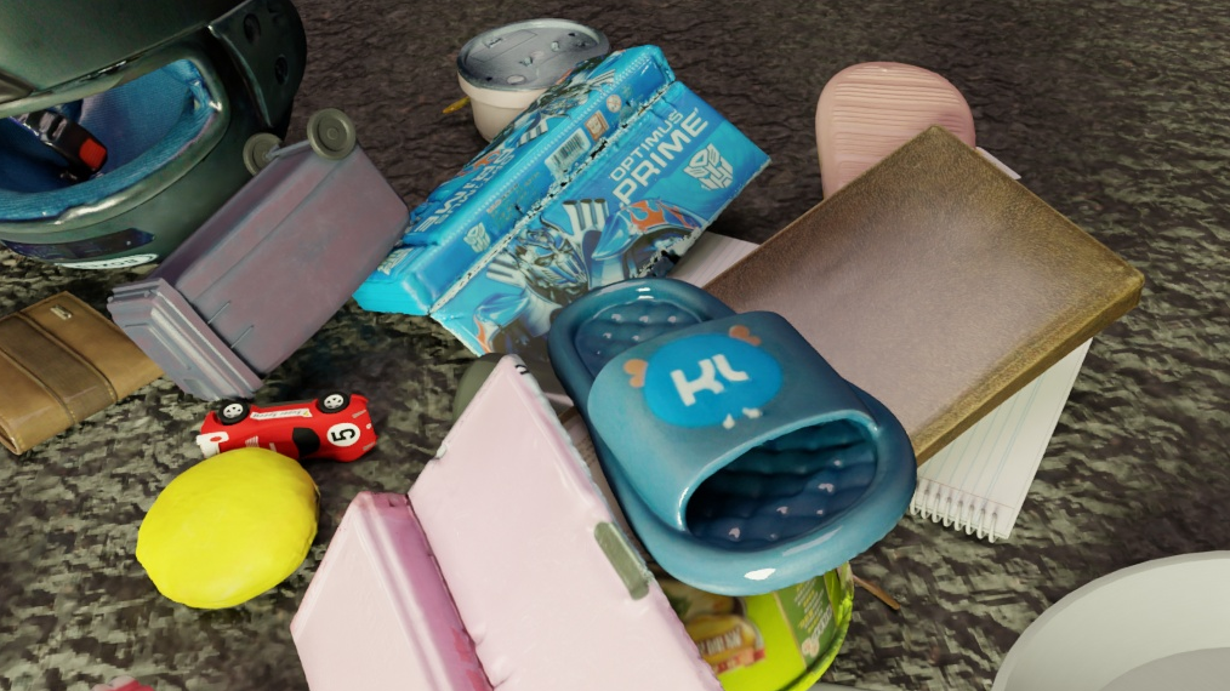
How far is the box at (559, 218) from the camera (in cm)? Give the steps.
Edges: (367, 311), (663, 52)
True size ≈ 24.6 cm
Size in the image = √((663 − 367)² + (311 − 52)²) = 393 px
Focal length ≈ 1110 px
Depth = focal length × true size / size in the image = 1110 × 24.6 / 393 = 69.5 cm
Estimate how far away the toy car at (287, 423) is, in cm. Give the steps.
Edges: (199, 430), (378, 438)
True size ≈ 9.7 cm
Size in the image = √((378 − 199)² + (438 − 430)²) = 179 px
Depth = focal length × true size / size in the image = 1110 × 9.7 / 179 = 60.2 cm
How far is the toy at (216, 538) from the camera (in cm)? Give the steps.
Edges: (139, 528), (317, 528)
True size ≈ 9.0 cm
Size in the image = 317 − 139 = 178 px
Depth = focal length × true size / size in the image = 1110 × 9.0 / 178 = 56.1 cm
